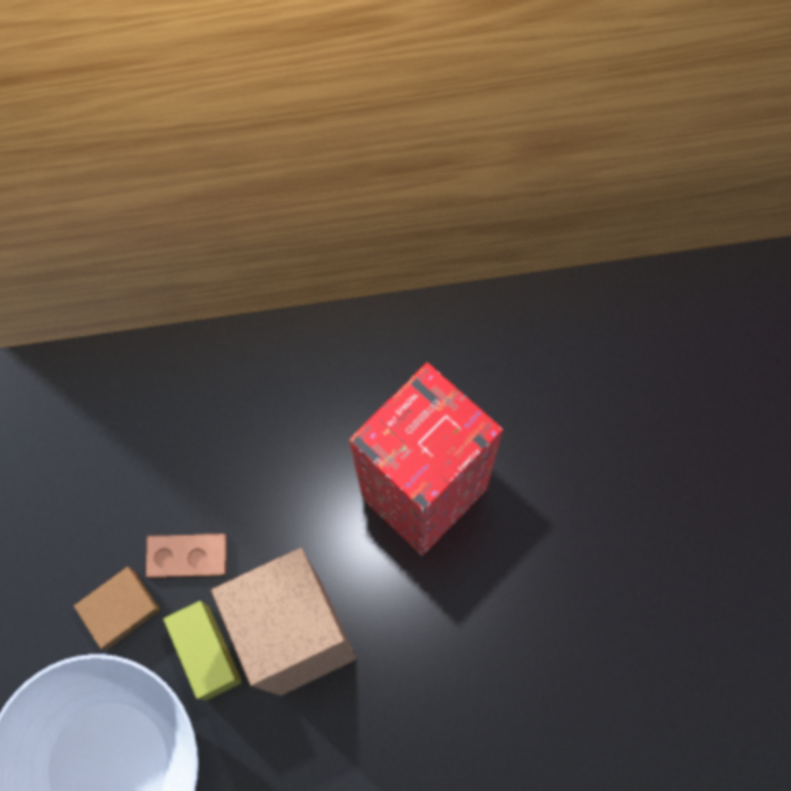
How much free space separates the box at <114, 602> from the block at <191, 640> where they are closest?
2.3 cm
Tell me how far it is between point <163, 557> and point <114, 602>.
7.8 cm
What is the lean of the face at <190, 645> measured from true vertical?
90 degrees
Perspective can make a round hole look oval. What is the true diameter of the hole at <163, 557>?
2.4 cm
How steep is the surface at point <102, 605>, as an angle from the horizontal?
0 degrees
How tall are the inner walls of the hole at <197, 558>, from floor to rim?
0.7 cm
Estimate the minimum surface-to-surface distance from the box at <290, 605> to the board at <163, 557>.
5.5 cm
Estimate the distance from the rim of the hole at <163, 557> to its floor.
0.6 cm
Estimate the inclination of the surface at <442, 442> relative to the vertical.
90 degrees
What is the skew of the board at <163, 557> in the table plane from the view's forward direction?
89 degrees
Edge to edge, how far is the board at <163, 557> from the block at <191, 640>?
3.6 cm
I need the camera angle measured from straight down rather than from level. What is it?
19 degrees
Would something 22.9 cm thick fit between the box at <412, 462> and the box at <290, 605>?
No
